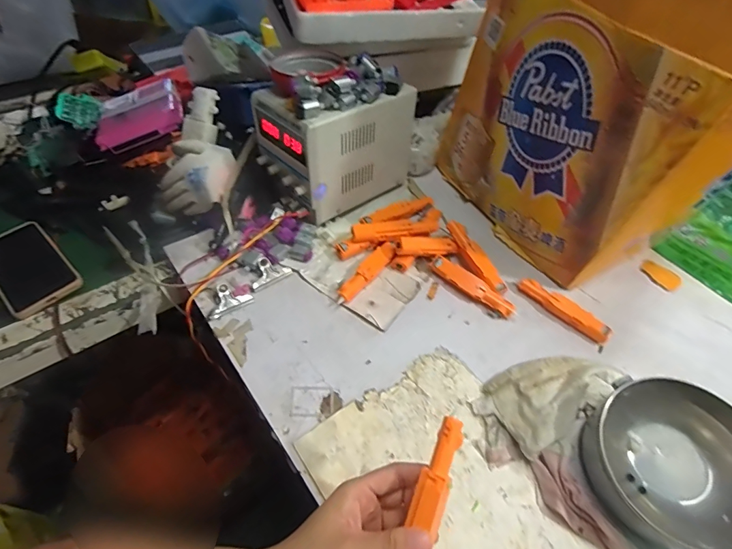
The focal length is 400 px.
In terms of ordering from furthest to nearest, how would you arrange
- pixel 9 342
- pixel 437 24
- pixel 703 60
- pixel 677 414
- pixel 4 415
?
1. pixel 4 415
2. pixel 437 24
3. pixel 9 342
4. pixel 677 414
5. pixel 703 60

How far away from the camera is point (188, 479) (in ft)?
2.584

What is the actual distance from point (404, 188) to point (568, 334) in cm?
32.0

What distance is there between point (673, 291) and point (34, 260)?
0.912 metres

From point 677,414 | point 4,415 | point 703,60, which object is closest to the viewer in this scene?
point 703,60

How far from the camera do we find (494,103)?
52.3 centimetres

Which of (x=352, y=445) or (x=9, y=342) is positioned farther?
(x=9, y=342)

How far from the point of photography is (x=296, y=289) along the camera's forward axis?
0.508 m

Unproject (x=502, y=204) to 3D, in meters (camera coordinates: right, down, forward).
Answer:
(0.194, -0.100, 0.567)

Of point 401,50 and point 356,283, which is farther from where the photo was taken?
point 401,50

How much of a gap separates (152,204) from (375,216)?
326 mm

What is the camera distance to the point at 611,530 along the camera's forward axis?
0.368 meters

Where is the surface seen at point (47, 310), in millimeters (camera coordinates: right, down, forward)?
(-376, 43, 471)

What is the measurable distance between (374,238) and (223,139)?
0.914 ft

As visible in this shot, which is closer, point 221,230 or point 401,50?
point 221,230

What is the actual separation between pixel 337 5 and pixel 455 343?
0.489 meters

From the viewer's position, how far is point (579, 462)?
0.411m

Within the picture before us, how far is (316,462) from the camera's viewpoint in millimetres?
387

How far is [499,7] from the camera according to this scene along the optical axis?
476mm

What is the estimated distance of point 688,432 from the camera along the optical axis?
0.369 meters

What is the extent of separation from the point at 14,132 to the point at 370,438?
2.581 ft

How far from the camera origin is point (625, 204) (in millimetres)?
429

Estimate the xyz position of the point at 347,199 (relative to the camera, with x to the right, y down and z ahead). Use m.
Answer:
(-0.026, -0.107, 0.570)
